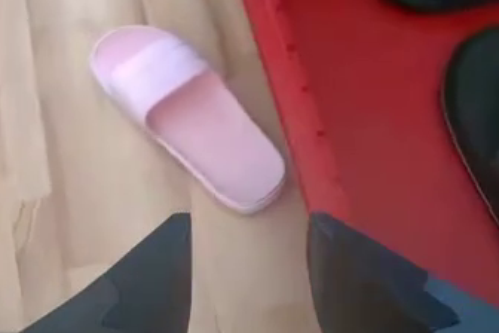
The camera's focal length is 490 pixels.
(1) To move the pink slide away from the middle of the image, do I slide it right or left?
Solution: left
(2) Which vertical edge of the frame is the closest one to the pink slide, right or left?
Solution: left
